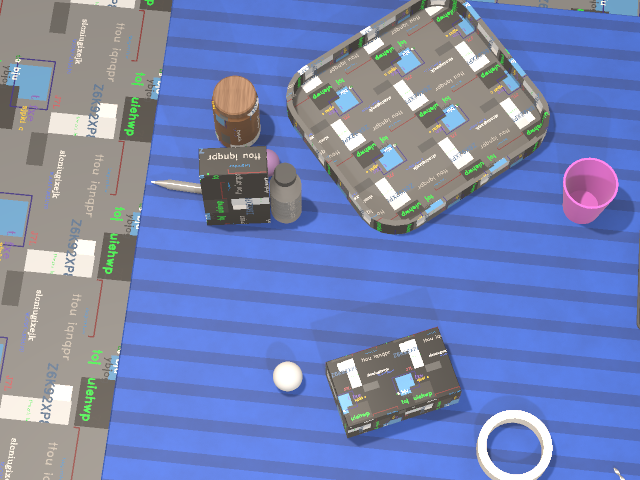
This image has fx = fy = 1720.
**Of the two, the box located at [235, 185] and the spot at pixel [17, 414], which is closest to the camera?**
the box located at [235, 185]

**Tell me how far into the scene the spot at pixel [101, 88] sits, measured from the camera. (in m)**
around 3.32 m

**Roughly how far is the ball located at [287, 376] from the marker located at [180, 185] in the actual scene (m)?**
around 0.32 m

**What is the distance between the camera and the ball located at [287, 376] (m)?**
around 2.28 m

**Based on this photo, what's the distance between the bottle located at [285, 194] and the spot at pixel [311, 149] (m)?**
around 0.15 m

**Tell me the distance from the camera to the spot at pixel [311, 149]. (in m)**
around 2.43 m

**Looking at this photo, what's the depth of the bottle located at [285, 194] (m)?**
around 2.31 m

